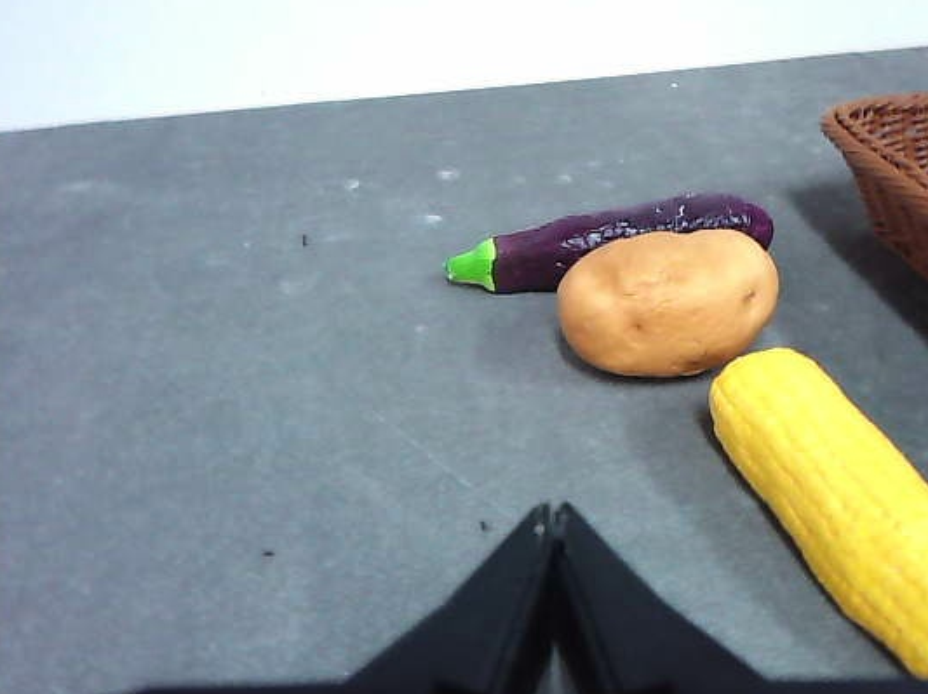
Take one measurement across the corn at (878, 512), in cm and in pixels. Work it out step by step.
Actual size ~ 4.3 cm
Opposite edges: (810, 567), (922, 478)
Size in pixels = sqrt((922 - 810)**2 + (567 - 478)**2) = 143 px
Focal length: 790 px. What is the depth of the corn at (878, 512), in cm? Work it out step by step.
Depth = focal length * actual size / size in pixels = 790 * 4.3 / 143 = 23.8 cm
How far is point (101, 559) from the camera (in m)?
0.270
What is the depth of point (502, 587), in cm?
9.9
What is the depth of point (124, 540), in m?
0.277
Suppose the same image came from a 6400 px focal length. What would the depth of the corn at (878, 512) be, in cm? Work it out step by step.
Depth = focal length * actual size / size in pixels = 6400 * 4.3 / 143 = 192.4 cm
